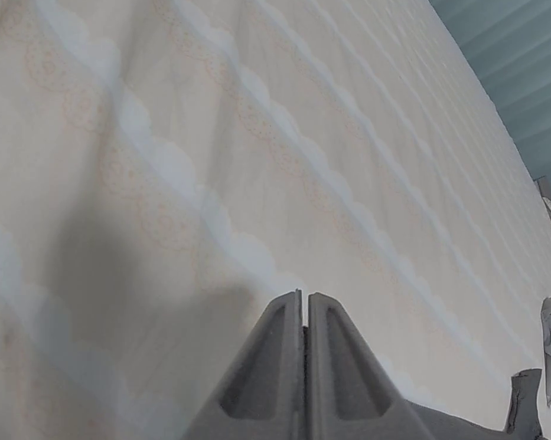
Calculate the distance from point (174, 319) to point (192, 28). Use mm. 149 millimeters
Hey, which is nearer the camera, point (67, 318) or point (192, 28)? point (67, 318)
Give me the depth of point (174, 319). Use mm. 116 millimeters
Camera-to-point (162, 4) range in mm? 137 millimeters
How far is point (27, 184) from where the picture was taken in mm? 90 millimeters
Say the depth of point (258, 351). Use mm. 73 millimeters
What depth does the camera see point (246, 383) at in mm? 64 millimeters
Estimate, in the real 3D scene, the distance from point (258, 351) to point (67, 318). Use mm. 65 millimeters
